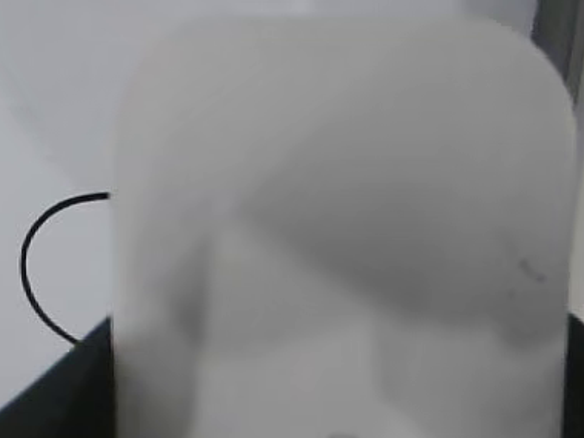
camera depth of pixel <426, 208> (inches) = 3.8
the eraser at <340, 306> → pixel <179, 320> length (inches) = 0.8
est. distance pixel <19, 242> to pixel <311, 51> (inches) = 6.6
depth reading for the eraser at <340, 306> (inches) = 3.9
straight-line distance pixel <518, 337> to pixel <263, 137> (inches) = 1.7
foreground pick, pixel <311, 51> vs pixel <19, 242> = pixel <311, 51>
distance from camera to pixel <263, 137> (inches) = 3.8
